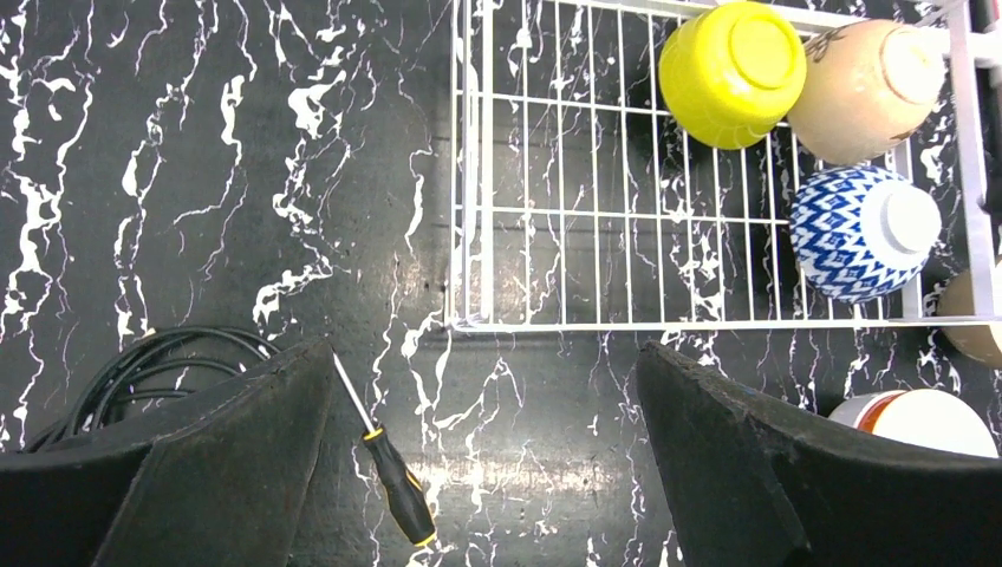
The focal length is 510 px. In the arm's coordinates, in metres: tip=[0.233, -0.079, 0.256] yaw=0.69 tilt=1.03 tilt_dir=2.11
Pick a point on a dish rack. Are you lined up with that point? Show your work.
Dish rack: at (620, 225)
Going straight down, the gripper lands at: (411, 353)
Gap right in the picture ≈ 0.172 m
Gap up in the picture ≈ 0.108 m
Picture right, in the arm's axes = (cos(yaw), sin(yaw)) = (cos(0.69), sin(0.69)) = (0.771, 0.637)
Picture up, in the arm's axes = (-sin(yaw), cos(yaw)) = (-0.637, 0.771)
Move = gap right * picture right + gap up * picture up = 0.172 * (0.771, 0.637) + 0.108 * (-0.637, 0.771) = (0.064, 0.193) m
Goal = tip + move = (0.233, -0.079) + (0.064, 0.193) = (0.297, 0.114) m
Length of the move = sqrt(0.064^2 + 0.193^2) = 0.203 m
Lined up (within 0.02 m)? 0.203 >= 0.02, so no
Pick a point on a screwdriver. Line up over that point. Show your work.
Screwdriver: at (405, 495)
Going straight down, the gripper lands at: (411, 353)
Gap right in the picture ≈ -0.004 m
Gap up in the picture ≈ -0.097 m
Picture right, in the arm's axes = (cos(yaw), sin(yaw)) = (cos(0.69), sin(0.69)) = (0.771, 0.637)
Picture up, in the arm's axes = (-sin(yaw), cos(yaw)) = (-0.637, 0.771)
Move = gap right * picture right + gap up * picture up = -0.004 * (0.771, 0.637) + (-0.097) * (-0.637, 0.771) = (0.059, -0.077) m
Goal = tip + move = (0.233, -0.079) + (0.059, -0.077) = (0.292, -0.156) m
Length of the move = sqrt(0.059^2 + (-0.077)^2) = 0.097 m
Lined up before the move (within 0.02 m)? 0.097 >= 0.02, so no
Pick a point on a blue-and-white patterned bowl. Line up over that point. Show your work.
Blue-and-white patterned bowl: at (864, 219)
Going straight down, the gripper lands at: (411, 353)
Gap right in the picture ≈ 0.325 m
Gap up in the picture ≈ 0.100 m
Picture right, in the arm's axes = (cos(yaw), sin(yaw)) = (cos(0.69), sin(0.69)) = (0.771, 0.637)
Picture up, in the arm's axes = (-sin(yaw), cos(yaw)) = (-0.637, 0.771)
Move = gap right * picture right + gap up * picture up = 0.325 * (0.771, 0.637) + 0.100 * (-0.637, 0.771) = (0.187, 0.284) m
Goal = tip + move = (0.233, -0.079) + (0.187, 0.284) = (0.420, 0.205) m
Length of the move = sqrt(0.187^2 + 0.284^2) = 0.340 m
Lined up before the move (within 0.02 m)? 0.340 >= 0.02, so no
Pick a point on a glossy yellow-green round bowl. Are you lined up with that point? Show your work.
Glossy yellow-green round bowl: at (732, 65)
Going straight down, the gripper lands at: (411, 353)
Gap right in the picture ≈ 0.212 m
Gap up in the picture ≈ 0.204 m
Picture right, in the arm's axes = (cos(yaw), sin(yaw)) = (cos(0.69), sin(0.69)) = (0.771, 0.637)
Picture up, in the arm's axes = (-sin(yaw), cos(yaw)) = (-0.637, 0.771)
Move = gap right * picture right + gap up * picture up = 0.212 * (0.771, 0.637) + 0.204 * (-0.637, 0.771) = (0.034, 0.292) m
Goal = tip + move = (0.233, -0.079) + (0.034, 0.292) = (0.267, 0.213) m
Length of the move = sqrt(0.034^2 + 0.292^2) = 0.294 m
Lined up (within 0.02 m)? 0.294 >= 0.02, so no
